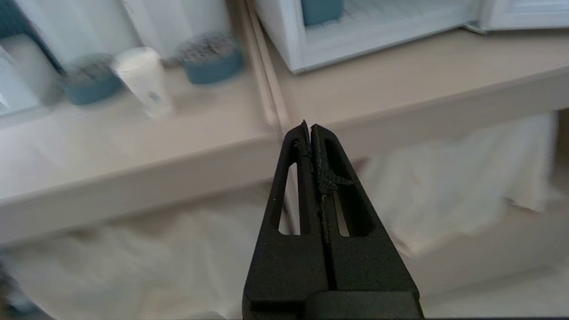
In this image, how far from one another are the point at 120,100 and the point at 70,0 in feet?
0.68

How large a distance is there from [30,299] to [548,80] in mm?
1177

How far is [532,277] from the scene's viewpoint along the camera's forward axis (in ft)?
3.70

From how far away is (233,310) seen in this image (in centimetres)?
82.7

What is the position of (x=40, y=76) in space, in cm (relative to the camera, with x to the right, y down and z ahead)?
(-50.5, -17.2, 67.4)

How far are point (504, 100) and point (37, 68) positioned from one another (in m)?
0.88

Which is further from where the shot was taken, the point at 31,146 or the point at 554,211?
the point at 554,211

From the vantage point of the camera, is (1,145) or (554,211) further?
(554,211)

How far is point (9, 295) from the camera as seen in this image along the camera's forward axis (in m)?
0.86

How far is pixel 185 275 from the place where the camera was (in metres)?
0.82

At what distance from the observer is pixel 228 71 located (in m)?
0.62

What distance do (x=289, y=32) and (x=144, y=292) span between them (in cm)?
73.8

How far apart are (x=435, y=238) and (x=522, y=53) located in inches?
18.94

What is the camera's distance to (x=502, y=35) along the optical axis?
0.59m

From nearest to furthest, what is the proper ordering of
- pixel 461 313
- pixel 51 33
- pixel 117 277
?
pixel 51 33
pixel 117 277
pixel 461 313

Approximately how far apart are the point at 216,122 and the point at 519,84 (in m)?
0.48

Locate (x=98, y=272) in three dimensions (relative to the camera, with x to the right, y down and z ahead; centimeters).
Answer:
(-45.8, 27.8, 81.4)

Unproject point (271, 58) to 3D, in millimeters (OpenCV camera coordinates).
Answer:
(-26, -202, 651)

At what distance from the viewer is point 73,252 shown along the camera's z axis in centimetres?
80.7

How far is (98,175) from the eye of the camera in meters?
0.49

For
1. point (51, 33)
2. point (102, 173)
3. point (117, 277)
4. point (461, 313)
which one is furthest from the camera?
point (461, 313)

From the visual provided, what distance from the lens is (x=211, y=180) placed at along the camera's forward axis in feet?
1.77

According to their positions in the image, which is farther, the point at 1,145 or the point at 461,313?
the point at 461,313
